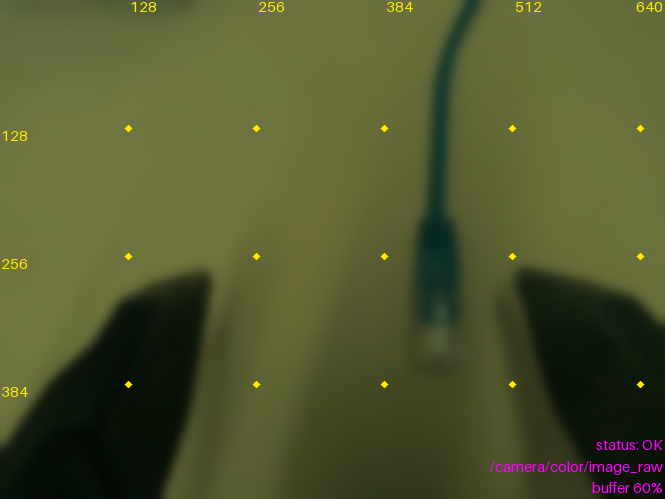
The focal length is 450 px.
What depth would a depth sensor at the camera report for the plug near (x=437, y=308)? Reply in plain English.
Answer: Estimated at 10.7cm.
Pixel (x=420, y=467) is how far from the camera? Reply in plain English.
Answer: Looks like 9.6cm.
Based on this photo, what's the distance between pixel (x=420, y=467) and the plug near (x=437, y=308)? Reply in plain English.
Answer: roughly 3.5cm
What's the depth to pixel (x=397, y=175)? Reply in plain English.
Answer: Roughly 13.1cm from the viewpoint.
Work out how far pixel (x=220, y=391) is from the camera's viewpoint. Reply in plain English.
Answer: Estimated at 10.9cm.
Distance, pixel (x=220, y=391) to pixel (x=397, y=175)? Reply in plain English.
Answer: About 7.7cm, straight-line.
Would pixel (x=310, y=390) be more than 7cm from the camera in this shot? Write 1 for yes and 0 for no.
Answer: 1
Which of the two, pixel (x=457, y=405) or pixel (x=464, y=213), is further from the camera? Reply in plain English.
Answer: Pixel (x=464, y=213), by depth.
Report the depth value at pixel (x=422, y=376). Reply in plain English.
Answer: It's roughly 10.4cm from the lens.
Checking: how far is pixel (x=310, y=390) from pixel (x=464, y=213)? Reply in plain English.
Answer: 6.2cm
